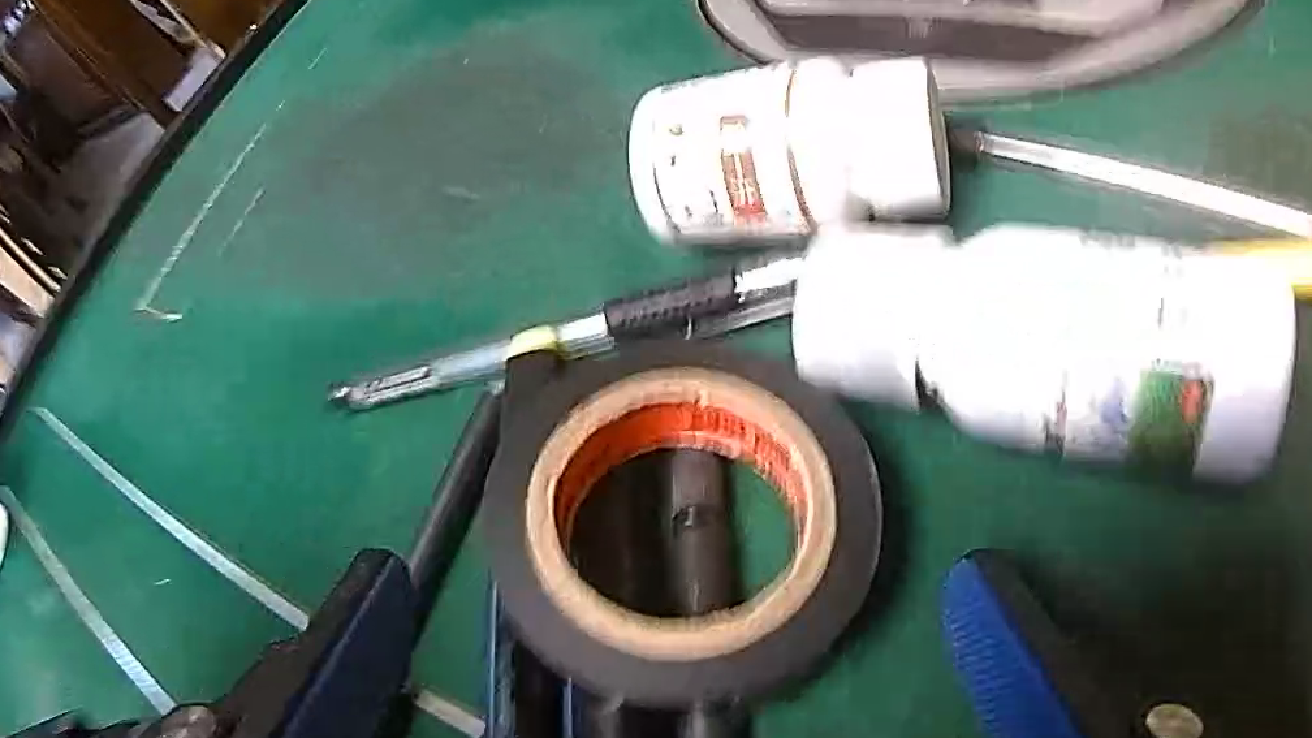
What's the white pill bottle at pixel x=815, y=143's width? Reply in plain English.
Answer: In reality, the white pill bottle at pixel x=815, y=143 is 3.6 centimeters wide.
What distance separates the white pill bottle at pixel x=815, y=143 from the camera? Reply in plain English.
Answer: Seen from the camera, the white pill bottle at pixel x=815, y=143 lies at a depth of 14.9 centimeters.
